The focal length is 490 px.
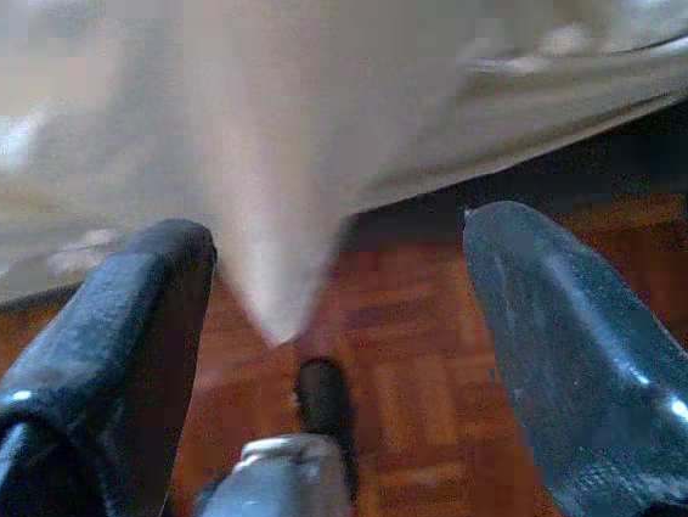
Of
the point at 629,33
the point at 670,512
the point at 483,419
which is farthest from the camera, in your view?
the point at 483,419

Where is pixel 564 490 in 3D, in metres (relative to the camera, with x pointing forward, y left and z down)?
(0.066, -0.031, 0.032)

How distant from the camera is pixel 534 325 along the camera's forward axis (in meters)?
0.072

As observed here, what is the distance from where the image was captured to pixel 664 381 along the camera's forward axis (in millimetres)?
54

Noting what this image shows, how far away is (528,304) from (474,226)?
26 millimetres

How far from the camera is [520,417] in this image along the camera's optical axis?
0.258ft

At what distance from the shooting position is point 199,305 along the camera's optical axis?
3.50 inches

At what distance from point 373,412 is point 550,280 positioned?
2.215 ft

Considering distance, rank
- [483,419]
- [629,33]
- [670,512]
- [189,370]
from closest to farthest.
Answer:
[670,512], [189,370], [629,33], [483,419]

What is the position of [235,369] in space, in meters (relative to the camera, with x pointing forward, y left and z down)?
(0.719, 0.164, 0.167)

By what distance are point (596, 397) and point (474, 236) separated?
0.043 metres

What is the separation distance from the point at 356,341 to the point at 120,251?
647 millimetres

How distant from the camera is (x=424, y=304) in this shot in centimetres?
69.8

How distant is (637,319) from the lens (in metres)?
0.061

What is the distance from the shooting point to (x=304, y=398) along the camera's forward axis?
68.6 centimetres

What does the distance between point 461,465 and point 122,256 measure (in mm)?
715

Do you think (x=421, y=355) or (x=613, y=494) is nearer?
(x=613, y=494)

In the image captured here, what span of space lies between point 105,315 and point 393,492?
28.64 inches

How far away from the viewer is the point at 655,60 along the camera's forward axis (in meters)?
0.226

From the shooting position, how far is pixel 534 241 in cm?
7.5

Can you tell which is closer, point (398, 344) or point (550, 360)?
point (550, 360)

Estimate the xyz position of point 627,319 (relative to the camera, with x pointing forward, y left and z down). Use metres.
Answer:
(0.060, -0.036, 0.008)
